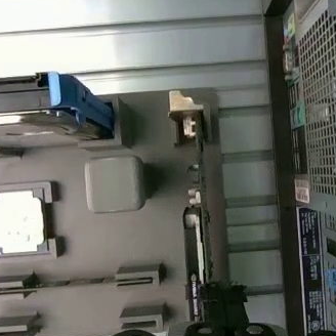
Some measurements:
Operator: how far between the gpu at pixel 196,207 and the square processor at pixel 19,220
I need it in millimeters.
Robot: Around 154 millimeters, point to point.
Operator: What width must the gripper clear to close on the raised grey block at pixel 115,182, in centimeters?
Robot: 3.0 centimeters
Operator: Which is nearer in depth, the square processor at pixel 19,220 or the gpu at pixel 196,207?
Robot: Going with the gpu.
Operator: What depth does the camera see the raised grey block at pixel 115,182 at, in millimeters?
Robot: The camera is 207 millimeters from the raised grey block at pixel 115,182.
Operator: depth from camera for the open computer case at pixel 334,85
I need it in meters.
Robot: Somewhere near 0.236 meters.
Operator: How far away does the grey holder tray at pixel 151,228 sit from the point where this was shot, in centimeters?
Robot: That's 34.9 centimeters.
